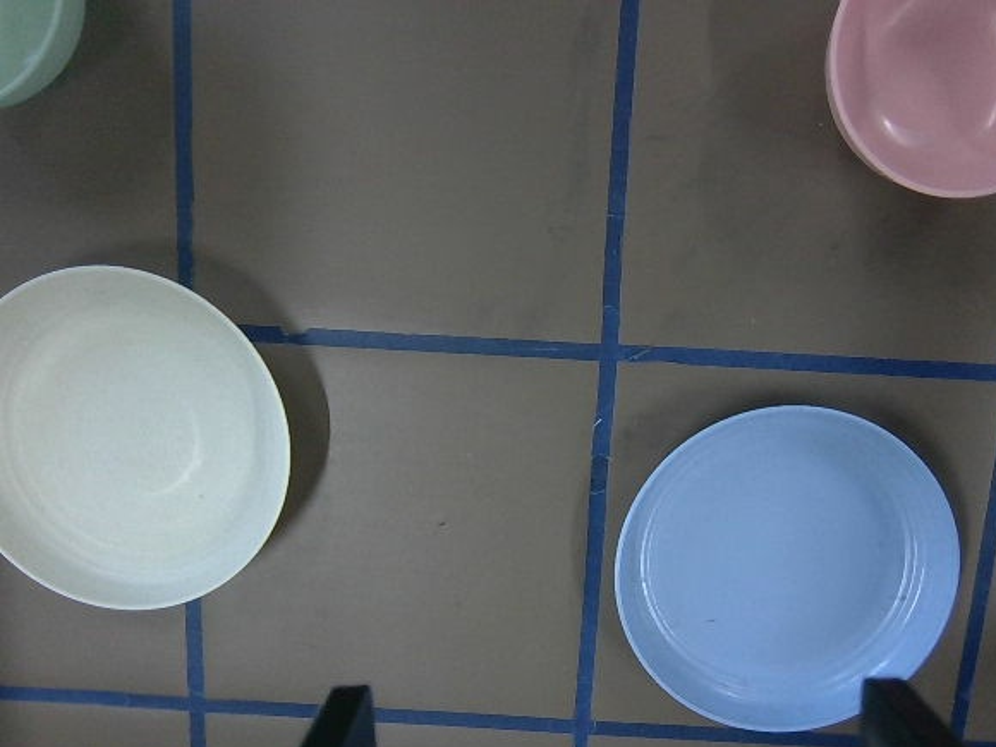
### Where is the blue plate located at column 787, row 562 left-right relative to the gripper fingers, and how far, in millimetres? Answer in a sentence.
For the fingers to line up with the blue plate located at column 787, row 562, the hand should shift 130 mm right.

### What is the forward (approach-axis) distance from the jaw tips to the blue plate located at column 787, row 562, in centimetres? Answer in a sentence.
Looking down the gripper's axis, the fingertips are behind the blue plate located at column 787, row 562 by 32.2 cm.

